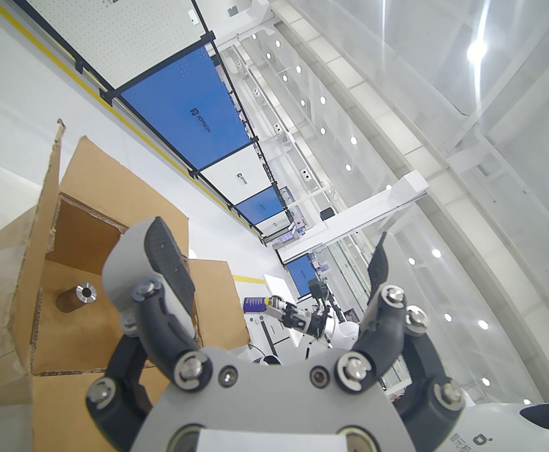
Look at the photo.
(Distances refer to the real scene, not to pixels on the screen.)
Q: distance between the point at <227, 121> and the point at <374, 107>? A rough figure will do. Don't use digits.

four hundred sixty-four centimetres

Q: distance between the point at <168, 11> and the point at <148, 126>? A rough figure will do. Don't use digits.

one hundred thirteen centimetres

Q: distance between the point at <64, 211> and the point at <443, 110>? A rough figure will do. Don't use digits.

six hundred twenty-two centimetres

